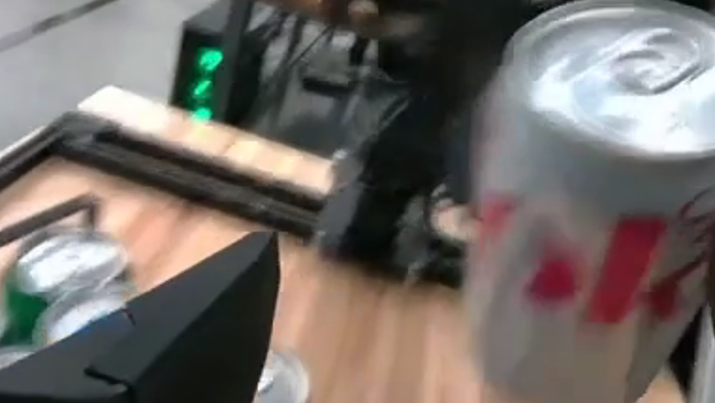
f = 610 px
depth offset the spot at <170, 2> relative to the spot at <337, 113>:
0.95 meters
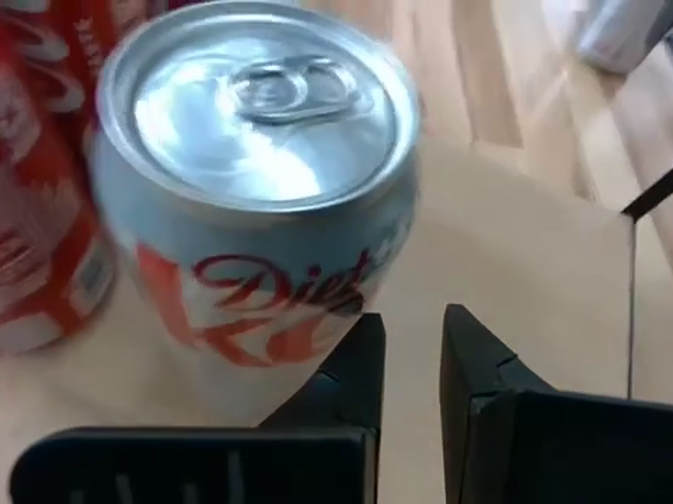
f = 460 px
depth offset the spot at <637, 100> relative to the spot at <540, 186>:
0.13 meters
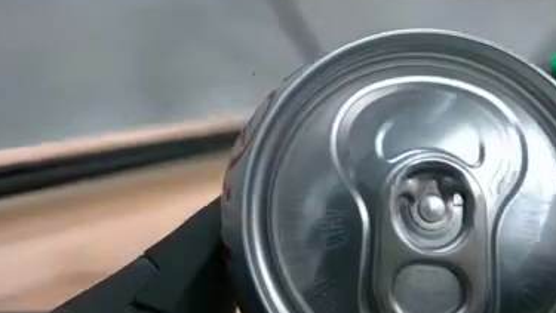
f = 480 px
depth offset the spot at <346, 39> relative to the spot at <74, 80>:
0.69 meters
